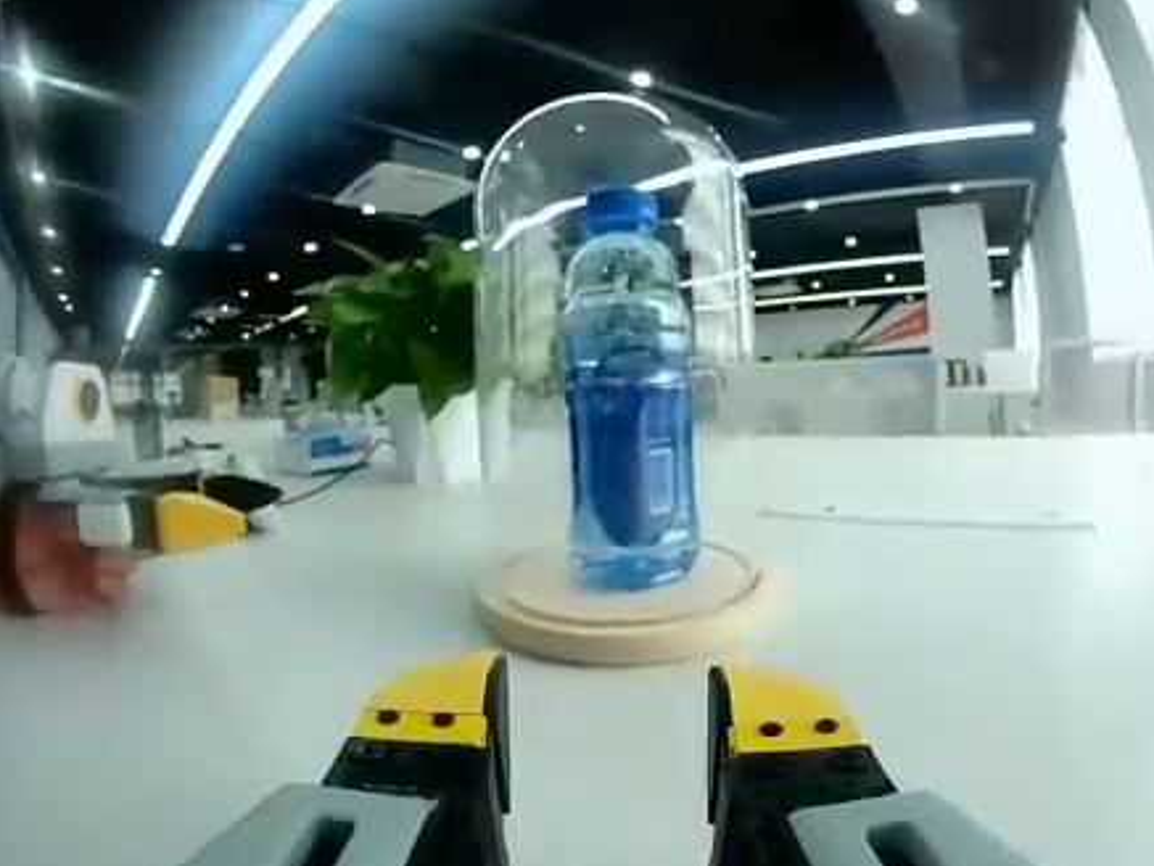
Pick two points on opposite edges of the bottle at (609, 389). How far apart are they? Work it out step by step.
Actual span ≈ 6.2 cm
Opposite edges: (565, 391), (689, 386)
Span in pixels = √((689 - 565)² + (391 - 386)²) = 124 px
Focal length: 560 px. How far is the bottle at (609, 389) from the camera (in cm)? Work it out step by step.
Distance from the camera = focal length × actual span / span in pixels = 560 × 6.2 / 124 = 28.0 cm
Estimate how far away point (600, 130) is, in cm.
26.4
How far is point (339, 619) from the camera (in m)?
0.261
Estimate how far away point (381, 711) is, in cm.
7.4
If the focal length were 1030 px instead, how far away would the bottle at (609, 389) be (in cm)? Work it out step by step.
Distance from the camera = focal length × actual span / span in pixels = 1030 × 6.2 / 124 = 51.5 cm
